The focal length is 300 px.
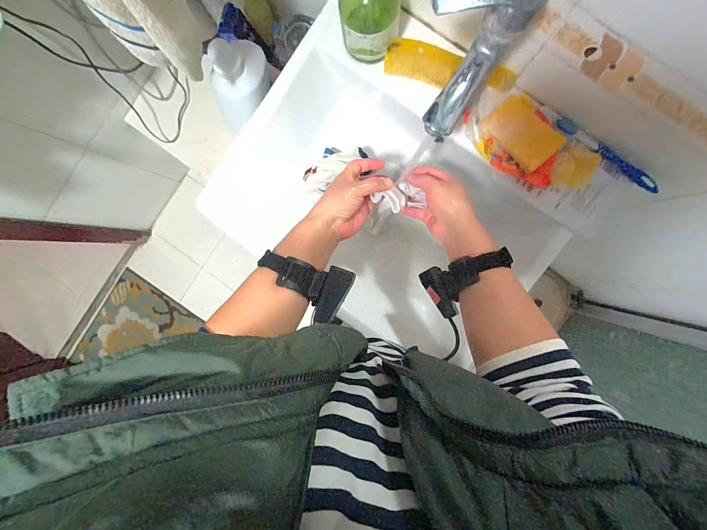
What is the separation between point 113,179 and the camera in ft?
3.320

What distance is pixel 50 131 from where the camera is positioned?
760mm

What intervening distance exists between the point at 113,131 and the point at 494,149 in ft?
3.437

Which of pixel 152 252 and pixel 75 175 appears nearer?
pixel 75 175

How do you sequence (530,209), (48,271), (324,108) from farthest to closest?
1. (48,271)
2. (324,108)
3. (530,209)

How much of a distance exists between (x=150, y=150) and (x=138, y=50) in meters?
0.751

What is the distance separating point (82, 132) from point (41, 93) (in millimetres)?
139

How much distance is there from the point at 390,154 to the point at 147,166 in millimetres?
996

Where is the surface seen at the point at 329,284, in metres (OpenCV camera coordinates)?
(-0.029, 0.024, 0.362)

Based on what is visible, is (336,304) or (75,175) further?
(75,175)

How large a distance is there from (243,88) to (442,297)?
57.4 centimetres

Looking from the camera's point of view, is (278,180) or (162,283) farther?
(162,283)

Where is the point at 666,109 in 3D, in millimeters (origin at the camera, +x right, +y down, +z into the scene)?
(375, -186, 356)

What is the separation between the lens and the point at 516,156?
440 mm

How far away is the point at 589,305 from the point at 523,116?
883 millimetres

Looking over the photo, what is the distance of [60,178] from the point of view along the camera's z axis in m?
0.849

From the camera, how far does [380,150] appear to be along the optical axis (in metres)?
0.568

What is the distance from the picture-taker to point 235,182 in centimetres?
52.5

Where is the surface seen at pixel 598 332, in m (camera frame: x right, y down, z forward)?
(0.803, 0.222, 0.975)

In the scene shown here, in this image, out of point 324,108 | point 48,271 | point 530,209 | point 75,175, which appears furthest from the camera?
point 48,271

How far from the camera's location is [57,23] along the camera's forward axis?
63.3 cm

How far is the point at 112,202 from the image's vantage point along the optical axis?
106.4cm

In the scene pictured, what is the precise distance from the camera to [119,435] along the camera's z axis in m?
0.126
